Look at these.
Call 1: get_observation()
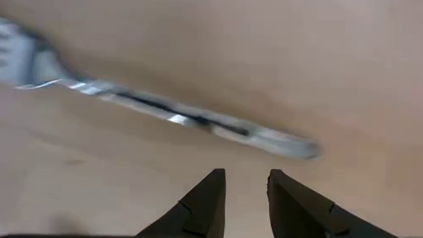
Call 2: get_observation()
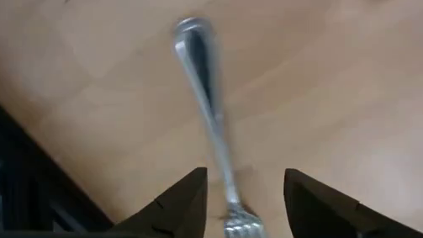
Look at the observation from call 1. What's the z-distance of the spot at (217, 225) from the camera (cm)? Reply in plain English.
That's 7.0 centimetres.

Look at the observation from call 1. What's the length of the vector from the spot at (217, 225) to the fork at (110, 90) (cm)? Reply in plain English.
I'd say 7.3 centimetres.

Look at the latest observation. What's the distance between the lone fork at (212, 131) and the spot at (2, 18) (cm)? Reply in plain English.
Straight line: 13.0 centimetres.

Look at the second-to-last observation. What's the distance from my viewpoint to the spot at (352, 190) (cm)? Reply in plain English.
Somewhere near 14.9 centimetres.

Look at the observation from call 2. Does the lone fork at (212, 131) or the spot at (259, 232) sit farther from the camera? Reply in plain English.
Farther: the spot at (259, 232)

